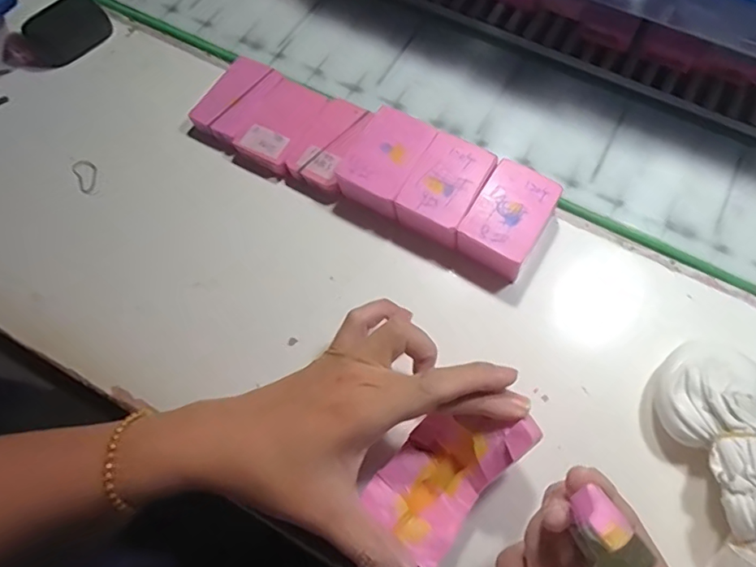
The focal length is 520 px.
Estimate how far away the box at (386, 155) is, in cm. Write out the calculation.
Edges: (404, 112), (359, 203)
True size ≈ 7.4 cm
Size in pixels = √((404 - 359)² + (203 - 112)²) = 102 px
Depth = focal length × true size / size in pixels = 520 × 7.4 / 102 = 37.7 cm
